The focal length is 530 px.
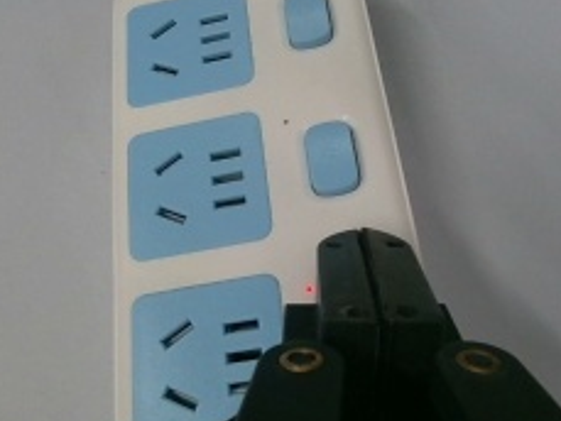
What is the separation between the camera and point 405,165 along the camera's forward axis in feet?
0.496

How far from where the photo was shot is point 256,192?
124 millimetres

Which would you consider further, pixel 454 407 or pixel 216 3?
pixel 216 3

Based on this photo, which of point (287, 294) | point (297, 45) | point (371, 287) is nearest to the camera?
point (371, 287)

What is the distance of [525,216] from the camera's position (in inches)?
5.42

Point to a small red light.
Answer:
(309,287)

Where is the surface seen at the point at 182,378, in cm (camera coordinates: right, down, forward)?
(-2.1, 3.6, 11.2)

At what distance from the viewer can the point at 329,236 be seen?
11.7 centimetres

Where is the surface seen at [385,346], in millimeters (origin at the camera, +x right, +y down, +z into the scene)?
(15, 19, 73)

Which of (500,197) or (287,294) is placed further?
(500,197)

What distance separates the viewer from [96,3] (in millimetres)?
200

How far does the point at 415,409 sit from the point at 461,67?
11.7 centimetres

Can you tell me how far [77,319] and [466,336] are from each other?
10.8cm

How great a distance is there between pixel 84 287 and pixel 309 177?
79mm

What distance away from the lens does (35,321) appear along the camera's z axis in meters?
0.158

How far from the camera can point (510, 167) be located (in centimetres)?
14.4

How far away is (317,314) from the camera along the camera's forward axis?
0.082 meters
